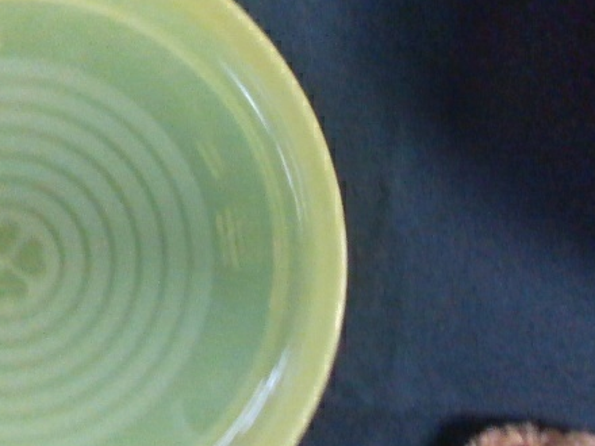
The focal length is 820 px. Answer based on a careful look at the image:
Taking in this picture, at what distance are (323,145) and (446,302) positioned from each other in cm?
5.5

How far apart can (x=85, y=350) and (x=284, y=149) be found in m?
0.079

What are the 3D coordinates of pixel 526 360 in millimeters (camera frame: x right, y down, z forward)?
(63, 38, 228)

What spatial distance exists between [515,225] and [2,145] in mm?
145

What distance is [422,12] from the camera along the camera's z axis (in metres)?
0.230

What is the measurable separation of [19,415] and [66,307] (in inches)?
1.30

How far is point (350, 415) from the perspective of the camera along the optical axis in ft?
0.750

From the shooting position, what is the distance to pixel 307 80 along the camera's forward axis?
230mm

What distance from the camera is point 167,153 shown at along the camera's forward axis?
0.230 m

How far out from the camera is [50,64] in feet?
0.755

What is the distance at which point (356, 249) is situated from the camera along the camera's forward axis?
0.753 feet

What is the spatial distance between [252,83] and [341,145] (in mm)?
30

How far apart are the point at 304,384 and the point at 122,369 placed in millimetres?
51

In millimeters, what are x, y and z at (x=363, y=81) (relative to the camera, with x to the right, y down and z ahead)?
(18, -39, 230)

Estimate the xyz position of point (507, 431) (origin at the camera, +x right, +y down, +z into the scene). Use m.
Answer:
(0.056, 0.056, 0.220)

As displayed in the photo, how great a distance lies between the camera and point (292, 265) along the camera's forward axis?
22.9cm

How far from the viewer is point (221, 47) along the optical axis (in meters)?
0.227

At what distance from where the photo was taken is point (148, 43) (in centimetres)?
23.0
